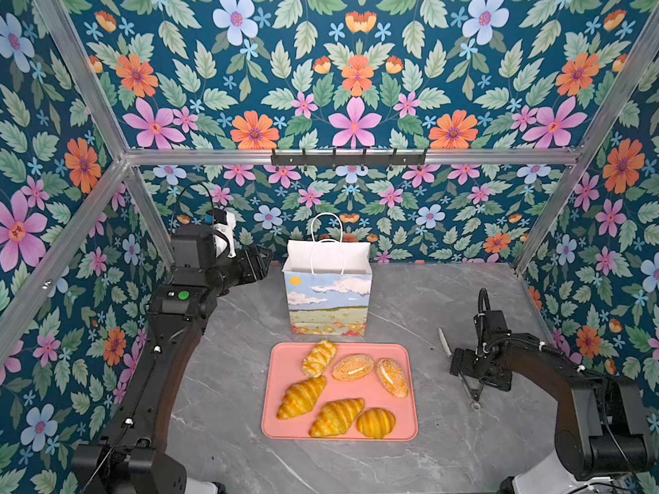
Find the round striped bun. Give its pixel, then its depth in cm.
(376, 422), 84.6 cm
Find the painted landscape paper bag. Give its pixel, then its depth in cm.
(328, 278), 85.9 cm
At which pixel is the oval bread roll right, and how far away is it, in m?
(392, 379), 0.915 m
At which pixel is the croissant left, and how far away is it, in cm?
(300, 398), 88.6 cm
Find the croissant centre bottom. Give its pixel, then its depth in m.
(335, 416), 0.855 m
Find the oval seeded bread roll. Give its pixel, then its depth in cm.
(350, 367), 93.8 cm
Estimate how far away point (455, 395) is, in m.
0.938
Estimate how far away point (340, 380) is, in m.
0.943
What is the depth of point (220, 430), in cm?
89.8
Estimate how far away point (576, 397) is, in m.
0.478
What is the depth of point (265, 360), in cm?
100.5
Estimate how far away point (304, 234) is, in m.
1.177
